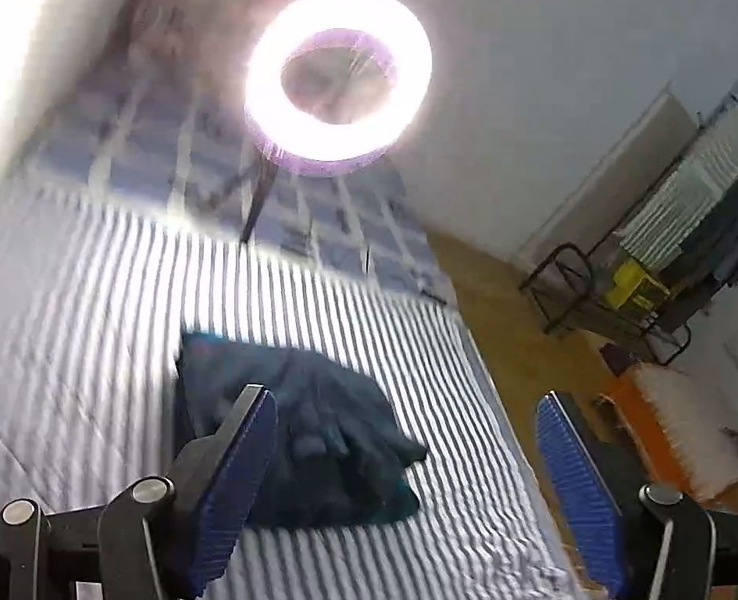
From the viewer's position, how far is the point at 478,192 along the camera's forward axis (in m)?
2.284

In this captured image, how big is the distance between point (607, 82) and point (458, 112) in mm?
797

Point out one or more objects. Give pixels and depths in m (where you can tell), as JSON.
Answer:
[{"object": "dark teal garment", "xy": [308, 444], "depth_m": 0.500}, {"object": "clothes rack", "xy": [699, 247], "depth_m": 2.219}, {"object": "lit ring light", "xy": [337, 73]}, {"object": "striped bed", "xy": [50, 342], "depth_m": 0.485}]

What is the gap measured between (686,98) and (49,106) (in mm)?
2808

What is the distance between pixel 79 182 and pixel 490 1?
1632mm

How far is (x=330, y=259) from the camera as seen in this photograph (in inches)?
38.58

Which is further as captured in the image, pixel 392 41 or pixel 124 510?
pixel 392 41

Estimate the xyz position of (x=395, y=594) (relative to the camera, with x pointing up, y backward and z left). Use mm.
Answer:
(-370, -519, -27)

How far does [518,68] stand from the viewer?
1825 millimetres

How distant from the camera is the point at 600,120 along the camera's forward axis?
6.889ft

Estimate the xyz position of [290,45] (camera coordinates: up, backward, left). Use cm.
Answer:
(33.6, -57.0, 10.9)

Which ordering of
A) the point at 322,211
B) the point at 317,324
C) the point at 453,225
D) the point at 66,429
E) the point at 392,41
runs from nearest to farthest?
the point at 66,429 < the point at 392,41 < the point at 317,324 < the point at 322,211 < the point at 453,225

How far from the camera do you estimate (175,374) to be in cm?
57.4

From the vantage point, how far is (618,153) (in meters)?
2.275

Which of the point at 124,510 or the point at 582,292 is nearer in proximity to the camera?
the point at 124,510

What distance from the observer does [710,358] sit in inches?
119.25

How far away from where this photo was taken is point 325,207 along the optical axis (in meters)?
1.124

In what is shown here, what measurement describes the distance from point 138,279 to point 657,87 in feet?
8.205
